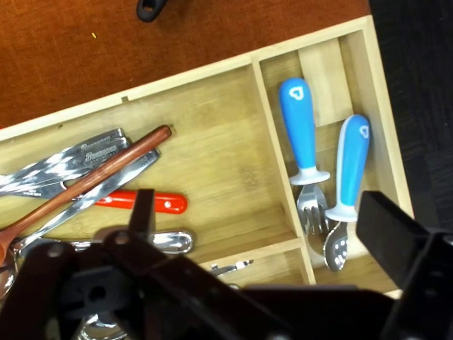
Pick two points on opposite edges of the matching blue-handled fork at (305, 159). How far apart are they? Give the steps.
True size ≈ 14.3 cm
Endpoints: (287, 80), (324, 242)
Apparent size = √((324 - 287)² + (242 - 80)²) = 166 px
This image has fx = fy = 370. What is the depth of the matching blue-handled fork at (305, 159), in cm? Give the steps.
Distance from the camera = focal length · true size / apparent size = 370 · 14.3 / 166 = 31.9 cm
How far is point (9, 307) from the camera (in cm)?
8.6
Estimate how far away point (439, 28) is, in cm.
89.3
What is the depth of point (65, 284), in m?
0.097
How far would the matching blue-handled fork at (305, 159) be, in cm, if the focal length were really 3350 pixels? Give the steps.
Distance from the camera = focal length · true size / apparent size = 3350 · 14.3 / 166 = 288.6 cm
